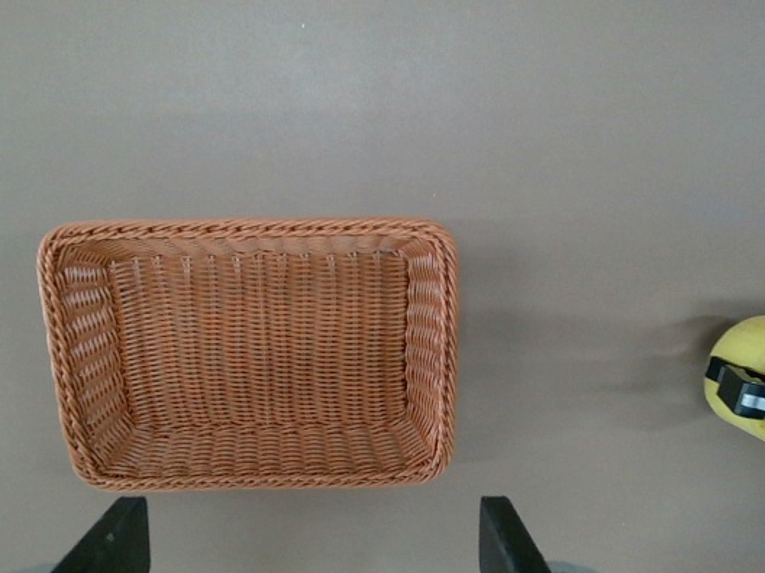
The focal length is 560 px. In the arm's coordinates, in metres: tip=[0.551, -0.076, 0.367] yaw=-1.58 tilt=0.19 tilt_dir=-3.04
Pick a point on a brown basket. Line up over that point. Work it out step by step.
Brown basket: at (232, 355)
Going straight down, the gripper lands at: (330, 256)
Error right in the image ~ -0.096 m
Error up in the image ~ -0.094 m
Image right, in the arm's axes = (cos(yaw), sin(yaw)) = (cos(-1.58), sin(-1.58)) = (-0.009, -1.000)
Image up, in the arm's axes = (-sin(yaw), cos(yaw)) = (1.000, -0.009)
Move = error right * image right + error up * image up = -0.096 * (-0.009, -1.000) + (-0.094) * (1.000, -0.009) = (-0.093, 0.097) m
Goal = tip + move = (0.551, -0.076) + (-0.093, 0.097) = (0.458, 0.021) m
Length of the move = sqrt((-0.093)**2 + 0.097**2) = 0.134 m
Already lined up (within 0.02 m)? 0.134 >= 0.02, so no
